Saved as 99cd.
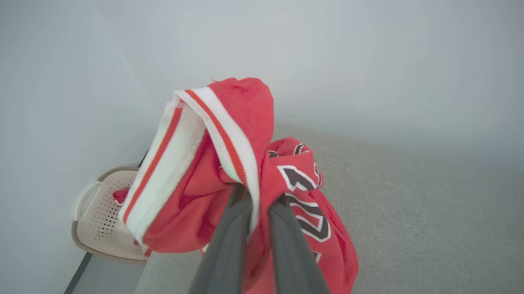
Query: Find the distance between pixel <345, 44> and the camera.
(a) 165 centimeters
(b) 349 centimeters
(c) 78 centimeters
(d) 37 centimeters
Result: d
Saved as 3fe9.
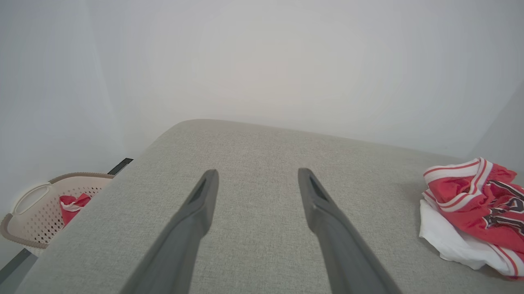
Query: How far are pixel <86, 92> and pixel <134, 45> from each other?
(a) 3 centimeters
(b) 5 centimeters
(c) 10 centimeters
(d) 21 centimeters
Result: d
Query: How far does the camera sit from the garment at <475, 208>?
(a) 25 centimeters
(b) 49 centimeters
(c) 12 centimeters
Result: a
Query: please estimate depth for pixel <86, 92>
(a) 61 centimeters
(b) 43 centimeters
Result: a
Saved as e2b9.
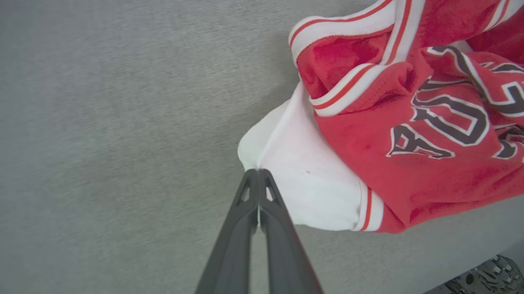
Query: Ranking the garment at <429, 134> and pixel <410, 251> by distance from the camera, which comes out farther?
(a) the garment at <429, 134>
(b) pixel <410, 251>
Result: b
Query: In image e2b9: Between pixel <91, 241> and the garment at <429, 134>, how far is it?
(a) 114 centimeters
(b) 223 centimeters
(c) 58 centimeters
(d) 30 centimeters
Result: d
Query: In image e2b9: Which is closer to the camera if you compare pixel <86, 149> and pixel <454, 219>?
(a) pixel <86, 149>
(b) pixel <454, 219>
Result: a
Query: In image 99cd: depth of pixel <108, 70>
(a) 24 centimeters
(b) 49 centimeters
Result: b
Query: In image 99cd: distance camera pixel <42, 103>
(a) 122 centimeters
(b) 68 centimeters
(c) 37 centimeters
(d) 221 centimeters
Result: c
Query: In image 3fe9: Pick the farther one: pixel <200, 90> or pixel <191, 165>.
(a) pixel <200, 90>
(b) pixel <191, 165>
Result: a
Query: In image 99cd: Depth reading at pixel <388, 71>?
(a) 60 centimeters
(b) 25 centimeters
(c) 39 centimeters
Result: c
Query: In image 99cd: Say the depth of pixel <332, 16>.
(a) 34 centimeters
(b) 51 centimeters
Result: a
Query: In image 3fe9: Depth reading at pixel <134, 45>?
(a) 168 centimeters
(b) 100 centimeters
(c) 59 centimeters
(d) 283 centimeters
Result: c
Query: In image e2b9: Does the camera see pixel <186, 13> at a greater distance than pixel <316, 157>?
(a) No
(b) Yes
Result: b
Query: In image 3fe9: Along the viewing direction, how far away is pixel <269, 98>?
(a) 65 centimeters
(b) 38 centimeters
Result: a
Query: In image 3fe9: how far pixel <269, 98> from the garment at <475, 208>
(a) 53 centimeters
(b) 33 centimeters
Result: a
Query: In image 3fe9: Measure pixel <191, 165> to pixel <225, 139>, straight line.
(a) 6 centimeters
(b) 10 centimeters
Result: b
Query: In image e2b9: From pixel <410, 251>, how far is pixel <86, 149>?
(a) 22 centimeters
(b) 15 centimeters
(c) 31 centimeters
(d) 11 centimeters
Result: c
